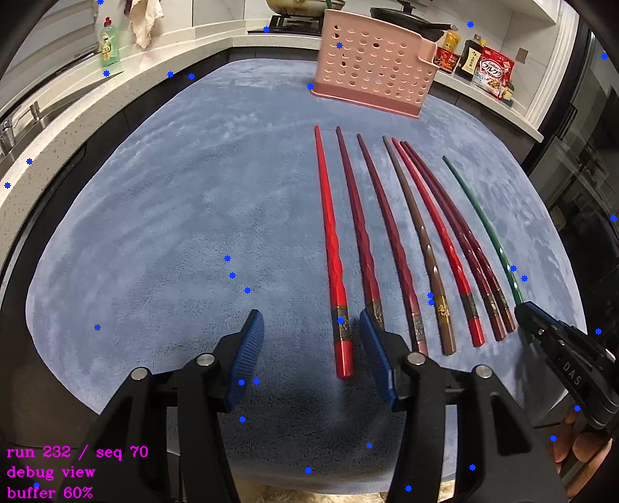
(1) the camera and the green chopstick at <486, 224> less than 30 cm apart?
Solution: Yes
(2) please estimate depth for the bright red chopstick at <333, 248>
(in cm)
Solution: 15
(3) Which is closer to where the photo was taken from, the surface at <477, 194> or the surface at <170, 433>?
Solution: surface at <170, 433>
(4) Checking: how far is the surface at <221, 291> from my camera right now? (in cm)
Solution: 13
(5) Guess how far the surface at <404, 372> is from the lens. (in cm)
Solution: 7
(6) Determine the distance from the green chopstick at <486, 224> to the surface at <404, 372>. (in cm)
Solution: 21
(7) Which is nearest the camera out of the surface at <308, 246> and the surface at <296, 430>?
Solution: surface at <296, 430>
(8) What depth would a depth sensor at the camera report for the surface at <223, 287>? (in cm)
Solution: 13
